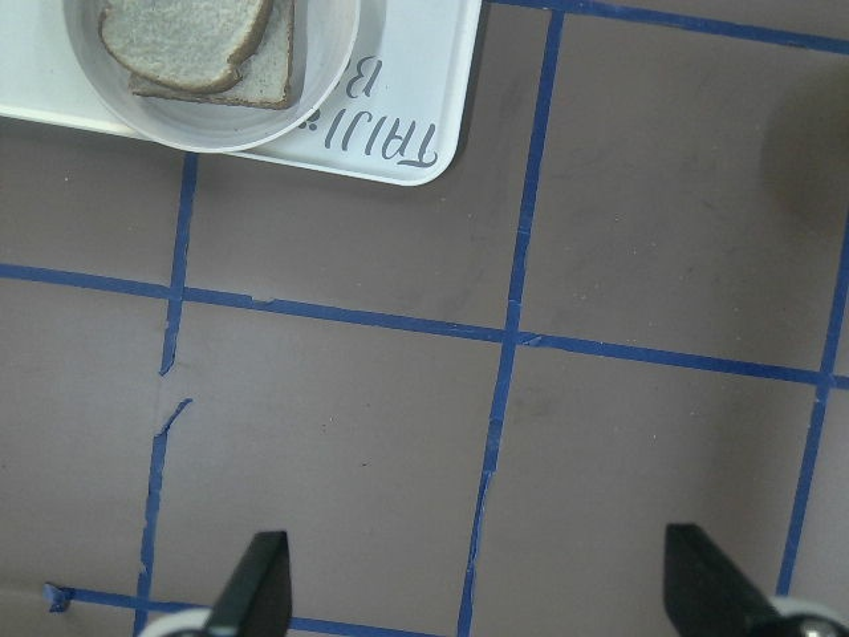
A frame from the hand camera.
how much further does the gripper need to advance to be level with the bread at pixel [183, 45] The bread at pixel [183, 45]: 257 mm.
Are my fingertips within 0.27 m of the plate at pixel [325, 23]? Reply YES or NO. NO.
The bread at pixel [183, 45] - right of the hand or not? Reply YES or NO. NO.
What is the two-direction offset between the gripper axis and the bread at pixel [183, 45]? Go 169 mm to the left and 205 mm up.
